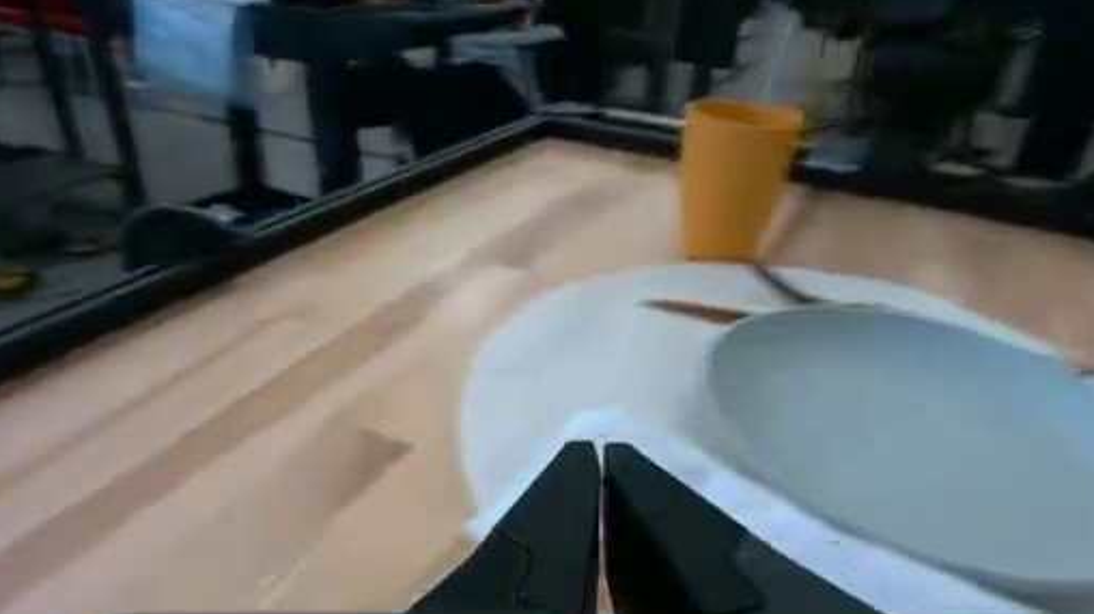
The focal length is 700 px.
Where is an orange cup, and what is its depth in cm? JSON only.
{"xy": [737, 134], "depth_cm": 45.3}
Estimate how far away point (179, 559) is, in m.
0.246
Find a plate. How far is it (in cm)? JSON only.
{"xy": [924, 429], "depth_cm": 30.5}
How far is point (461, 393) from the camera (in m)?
0.330
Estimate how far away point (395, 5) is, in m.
1.322
